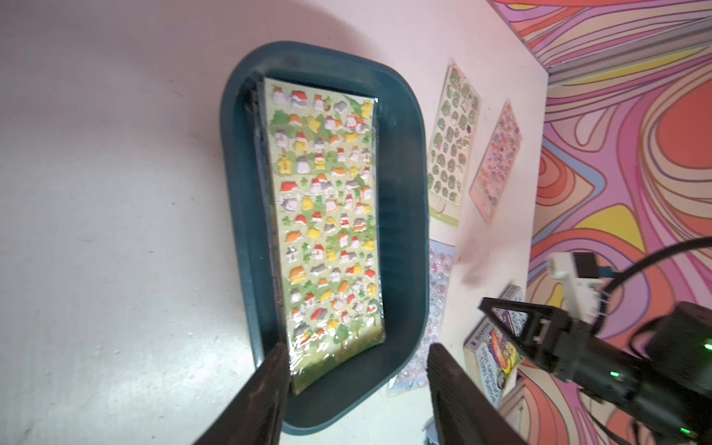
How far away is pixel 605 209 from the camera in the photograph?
21.08 inches

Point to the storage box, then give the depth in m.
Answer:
(408, 173), 0.236 m

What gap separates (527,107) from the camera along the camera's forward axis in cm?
50.8

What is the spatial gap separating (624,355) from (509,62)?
44.0 cm

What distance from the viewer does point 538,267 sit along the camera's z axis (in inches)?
24.85

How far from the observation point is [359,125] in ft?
0.700

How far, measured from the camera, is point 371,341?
0.244 metres

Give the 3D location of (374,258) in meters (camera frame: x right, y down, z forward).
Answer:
(0.017, 0.036, 0.240)

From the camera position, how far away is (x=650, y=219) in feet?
1.589

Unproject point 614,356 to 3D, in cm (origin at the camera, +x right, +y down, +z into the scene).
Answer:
(28.8, 14.5, 27.7)

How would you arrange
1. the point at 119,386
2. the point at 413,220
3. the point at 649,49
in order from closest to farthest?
the point at 119,386 → the point at 413,220 → the point at 649,49

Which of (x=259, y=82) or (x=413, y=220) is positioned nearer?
(x=259, y=82)

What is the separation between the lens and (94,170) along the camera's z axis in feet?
0.466

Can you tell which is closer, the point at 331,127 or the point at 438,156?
the point at 331,127

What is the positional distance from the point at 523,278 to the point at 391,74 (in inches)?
22.65

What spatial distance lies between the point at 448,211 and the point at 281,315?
27.4 cm

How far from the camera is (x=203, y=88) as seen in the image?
6.74 inches

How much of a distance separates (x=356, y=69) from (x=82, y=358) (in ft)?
0.812
